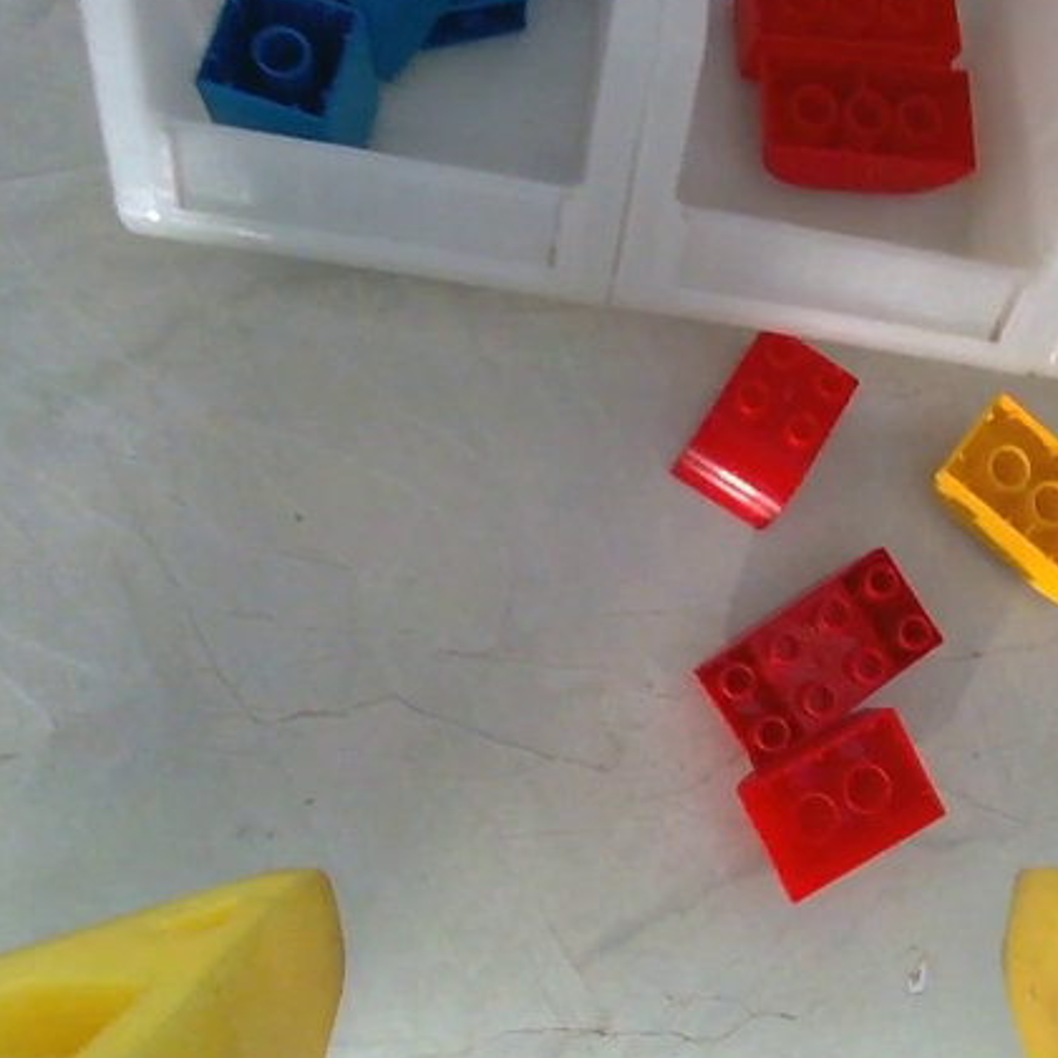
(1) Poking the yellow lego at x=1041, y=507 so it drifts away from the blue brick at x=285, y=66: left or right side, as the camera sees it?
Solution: left
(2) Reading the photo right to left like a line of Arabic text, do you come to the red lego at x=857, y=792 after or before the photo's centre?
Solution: before
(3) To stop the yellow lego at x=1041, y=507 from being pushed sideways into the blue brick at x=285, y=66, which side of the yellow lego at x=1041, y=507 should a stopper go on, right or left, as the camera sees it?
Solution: left
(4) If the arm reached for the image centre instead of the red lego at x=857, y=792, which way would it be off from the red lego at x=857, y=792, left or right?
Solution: left
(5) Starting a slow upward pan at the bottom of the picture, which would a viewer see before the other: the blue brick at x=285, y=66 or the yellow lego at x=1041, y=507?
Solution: the yellow lego
